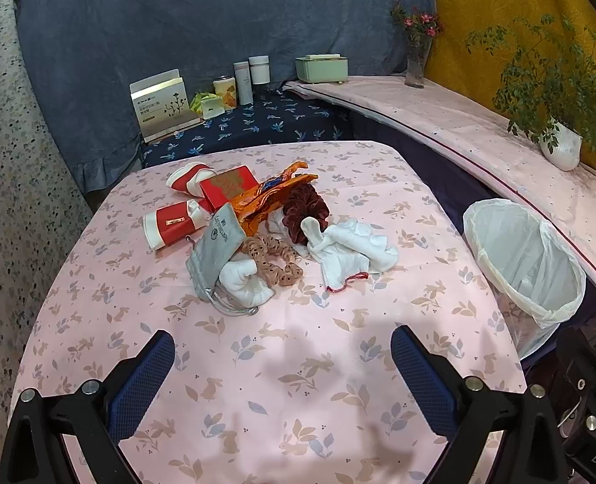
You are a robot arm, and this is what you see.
In the actual world, the spot at pixel 444,259 is how far from the dark blue shelf at pixel 263,123?
70.1 centimeters.
Could you check if the pink floral table at pixel 271,403 is closer to the camera than 10 centimeters? Return a boolean.
False
how far behind the grey pouch at pixel 217,248, depth-wise, is the dark blue shelf at pixel 263,123?
52.6 centimeters.
When you look at this picture and think about how far things are from the camera, which would you say is nearer, the spot at pixel 177,178 or the spot at pixel 444,259?
The spot at pixel 444,259.
The pink floral table at pixel 271,403 is how far from the grey pouch at pixel 217,248?
16.6 centimeters.
What's the distance to the red box at pixel 228,186 from the camera position?
39.7 centimeters.
Less than 40 centimeters from the camera: is that where the spot at pixel 325,450 is? Return a boolean.
True
Less than 10 centimeters from the camera: is that where the spot at pixel 290,439 is? Return a boolean.
False
